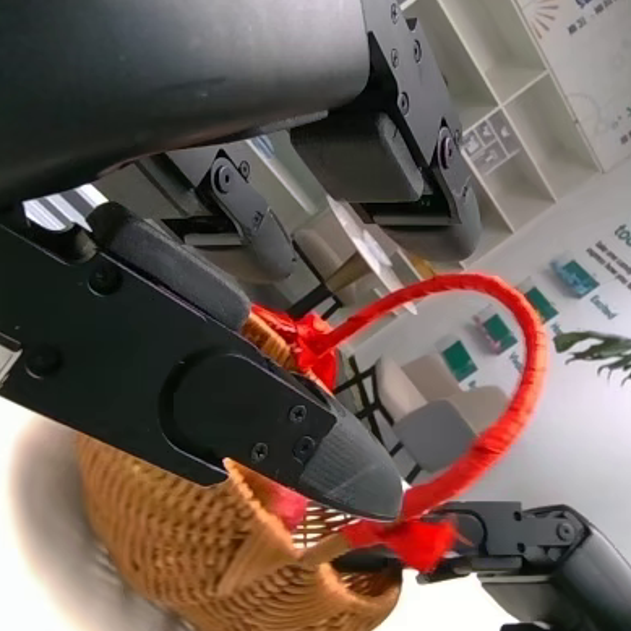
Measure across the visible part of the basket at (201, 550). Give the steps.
Actual size ≈ 13.5 cm
Edges: (83, 489), (375, 627)
Size in the image = sqrt((375 - 83)^2 + (627 - 489)^2) = 323 px
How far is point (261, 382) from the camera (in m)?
0.102
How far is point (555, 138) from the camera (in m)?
4.079
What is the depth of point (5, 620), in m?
0.227
